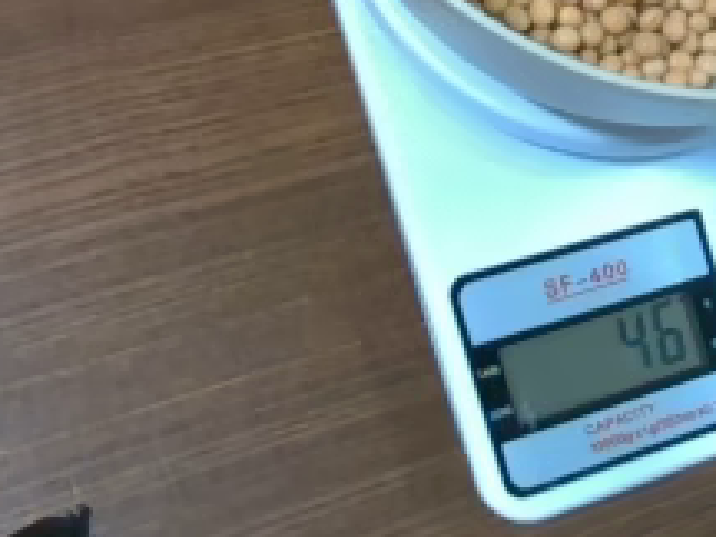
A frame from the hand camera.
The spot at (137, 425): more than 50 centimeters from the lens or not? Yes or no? No.
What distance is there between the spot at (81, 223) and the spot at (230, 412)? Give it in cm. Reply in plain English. A straight line from the spot at (81, 223) to the spot at (230, 412) would be 6.0 centimeters long.
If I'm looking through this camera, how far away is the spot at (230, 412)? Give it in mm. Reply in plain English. The estimated depth of the spot at (230, 412) from the camera is 280 millimeters.
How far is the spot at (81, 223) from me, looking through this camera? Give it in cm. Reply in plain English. The z-distance from the camera to the spot at (81, 223) is 29.1 centimeters.
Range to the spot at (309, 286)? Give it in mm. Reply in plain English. The distance between the lens and the spot at (309, 286) is 286 millimeters.
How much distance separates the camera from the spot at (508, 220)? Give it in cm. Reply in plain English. The spot at (508, 220) appears at a camera distance of 26.6 centimeters.
